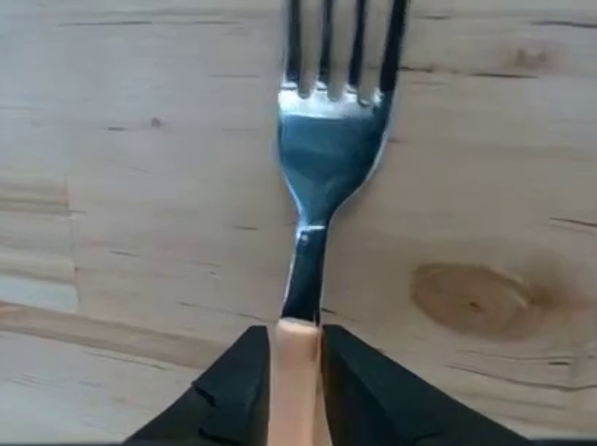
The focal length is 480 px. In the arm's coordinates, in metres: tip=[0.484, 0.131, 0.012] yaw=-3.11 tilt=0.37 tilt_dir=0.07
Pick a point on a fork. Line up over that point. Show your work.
Fork: at (332, 133)
Where the gripper would land: (308, 329)
Error right in the image: about 0.001 m
Error up in the image: about 0.046 m
Image right, in the arm's axes = (cos(yaw), sin(yaw)) = (cos(-3.11), sin(-3.11)) = (-1.000, -0.032)
Image up, in the arm's axes = (-sin(yaw), cos(yaw)) = (0.032, -1.000)
Move = error right * image right + error up * image up = 0.001 * (-1.000, -0.032) + 0.046 * (0.032, -1.000) = (0.000, -0.046) m
Goal = tip + move = (0.484, 0.131) + (0.000, -0.046) = (0.484, 0.085) m
Distance to move = sqrt(0.000^2 + (-0.046)^2) = 0.046 m
Lined up before the move (within 0.02 m)? 0.046 >= 0.02, so no
